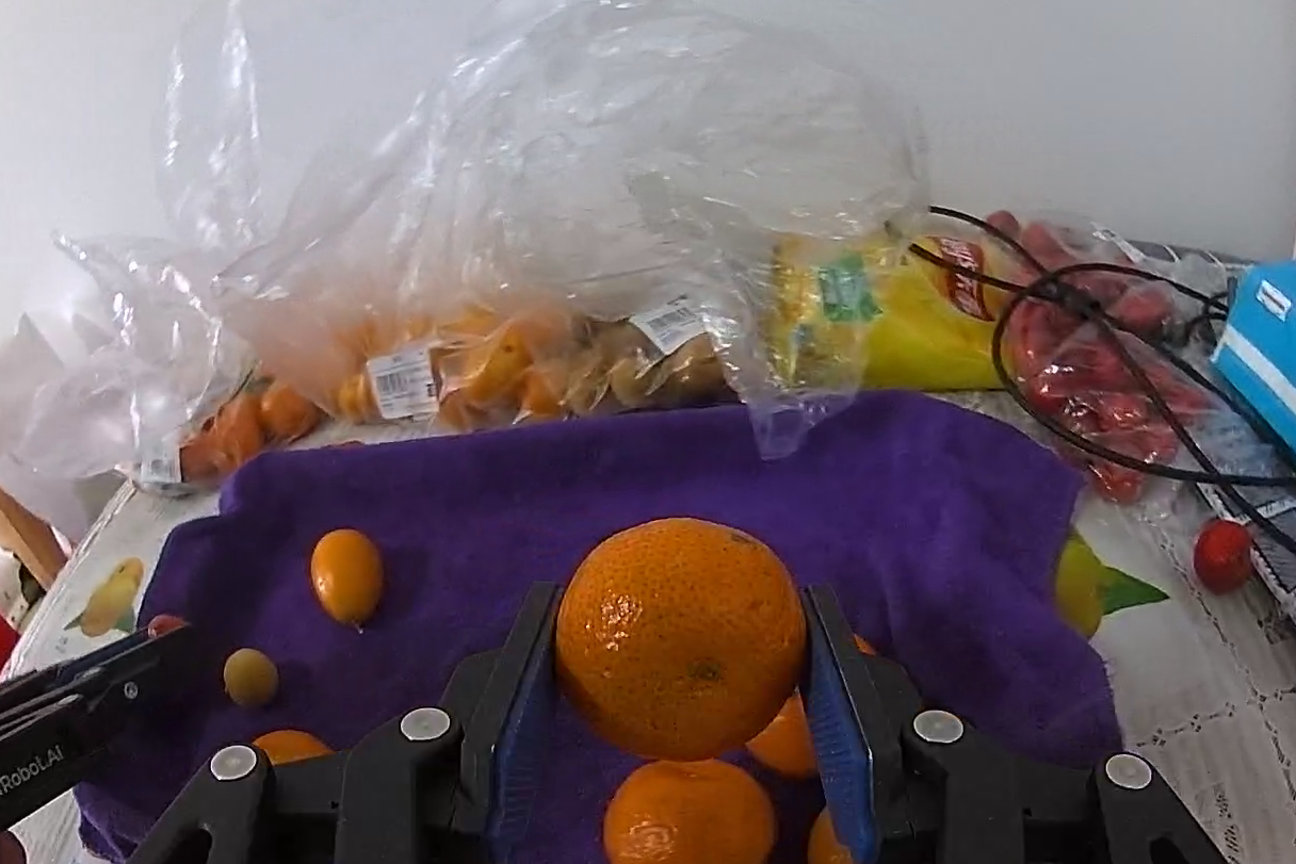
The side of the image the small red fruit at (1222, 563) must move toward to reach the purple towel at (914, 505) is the left.
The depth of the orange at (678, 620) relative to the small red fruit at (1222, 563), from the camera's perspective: closer.
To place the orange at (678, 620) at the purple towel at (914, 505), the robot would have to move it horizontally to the right in the image.
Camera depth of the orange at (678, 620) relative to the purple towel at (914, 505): closer.
